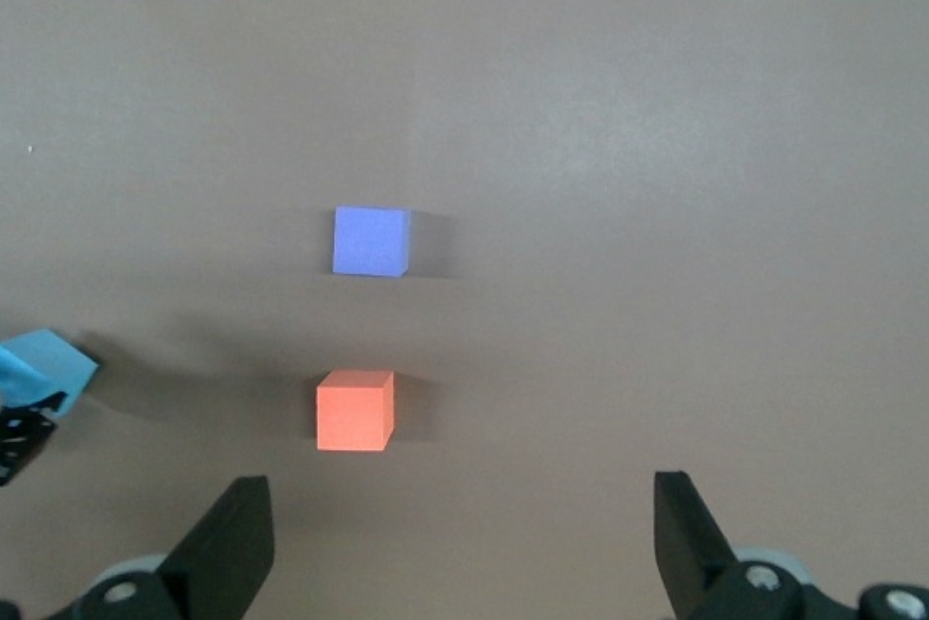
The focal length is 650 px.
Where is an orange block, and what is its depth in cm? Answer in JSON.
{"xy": [355, 400], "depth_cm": 59.8}
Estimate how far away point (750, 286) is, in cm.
64.8
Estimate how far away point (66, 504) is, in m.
0.672
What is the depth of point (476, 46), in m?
0.625
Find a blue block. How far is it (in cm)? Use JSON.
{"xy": [370, 236], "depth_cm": 57.8}
